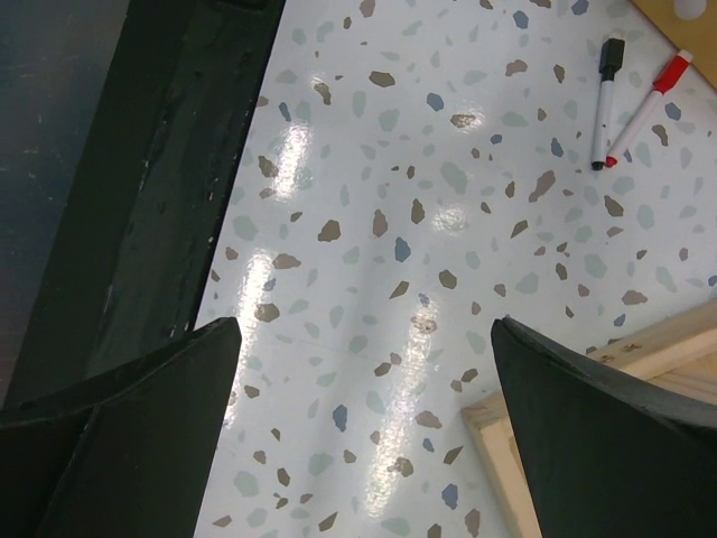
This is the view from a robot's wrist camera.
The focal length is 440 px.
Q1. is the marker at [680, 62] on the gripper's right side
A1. Yes

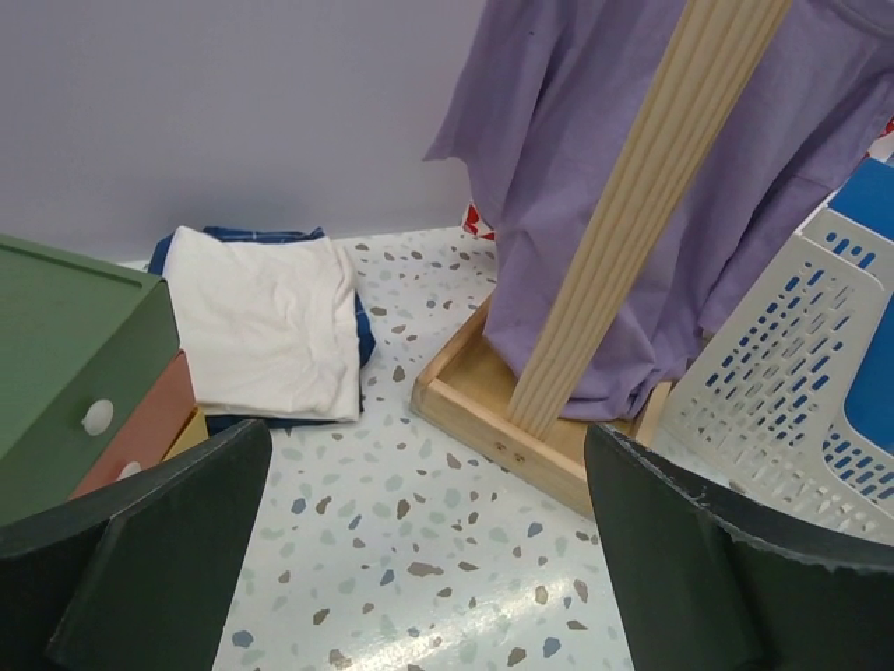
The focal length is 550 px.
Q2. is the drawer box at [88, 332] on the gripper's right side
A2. No

